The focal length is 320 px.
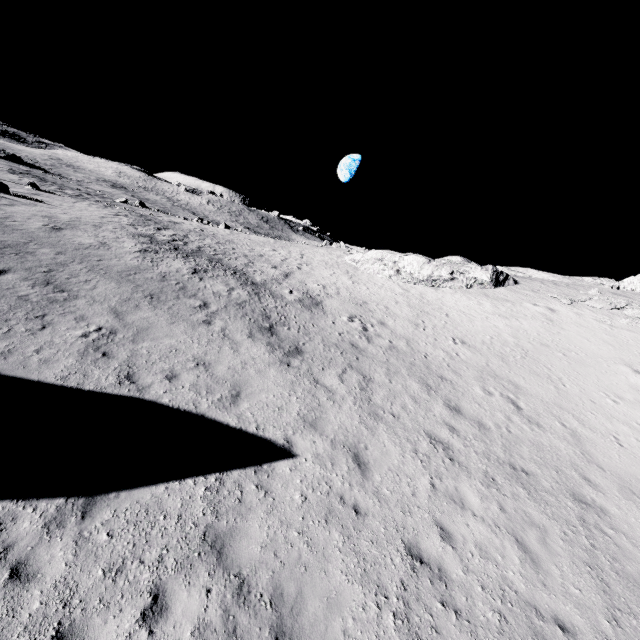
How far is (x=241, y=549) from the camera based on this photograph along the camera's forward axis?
18.9 feet

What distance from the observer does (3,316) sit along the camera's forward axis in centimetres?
952

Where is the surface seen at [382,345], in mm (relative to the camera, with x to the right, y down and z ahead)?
(3076, 1255, 15750)

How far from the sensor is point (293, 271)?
26.3m

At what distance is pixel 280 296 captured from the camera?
1888 cm

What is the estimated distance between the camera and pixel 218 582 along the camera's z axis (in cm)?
519

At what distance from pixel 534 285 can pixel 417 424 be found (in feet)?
81.7

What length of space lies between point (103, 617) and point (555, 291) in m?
33.0

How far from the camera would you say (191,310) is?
1383cm

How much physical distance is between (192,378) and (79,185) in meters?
72.8

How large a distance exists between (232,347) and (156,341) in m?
2.56

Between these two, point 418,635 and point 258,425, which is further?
point 258,425

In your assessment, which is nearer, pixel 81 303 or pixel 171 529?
pixel 171 529

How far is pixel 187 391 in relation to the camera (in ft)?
30.1

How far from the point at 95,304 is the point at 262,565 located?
421 inches

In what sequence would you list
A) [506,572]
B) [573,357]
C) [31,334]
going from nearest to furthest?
1. [506,572]
2. [31,334]
3. [573,357]

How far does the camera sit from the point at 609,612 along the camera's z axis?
6.39 meters

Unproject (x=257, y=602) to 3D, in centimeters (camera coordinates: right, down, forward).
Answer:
(-99, 450, 509)

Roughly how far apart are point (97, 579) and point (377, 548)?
4880 mm

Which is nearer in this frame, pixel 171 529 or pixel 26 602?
pixel 26 602

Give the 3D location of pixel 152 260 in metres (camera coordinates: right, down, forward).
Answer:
(-9.52, -3.38, 18.19)

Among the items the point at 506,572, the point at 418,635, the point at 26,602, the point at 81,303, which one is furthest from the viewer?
the point at 81,303

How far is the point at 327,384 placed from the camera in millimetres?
11531
